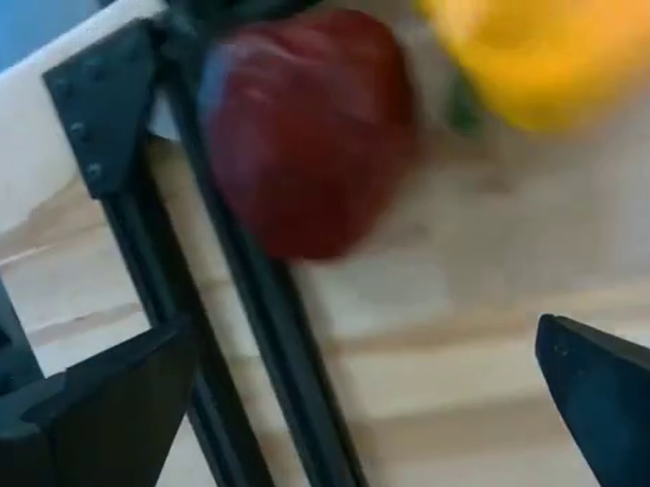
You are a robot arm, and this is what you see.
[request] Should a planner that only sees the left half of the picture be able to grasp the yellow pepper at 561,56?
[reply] no
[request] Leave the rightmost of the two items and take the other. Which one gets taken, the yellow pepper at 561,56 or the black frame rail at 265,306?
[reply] the black frame rail
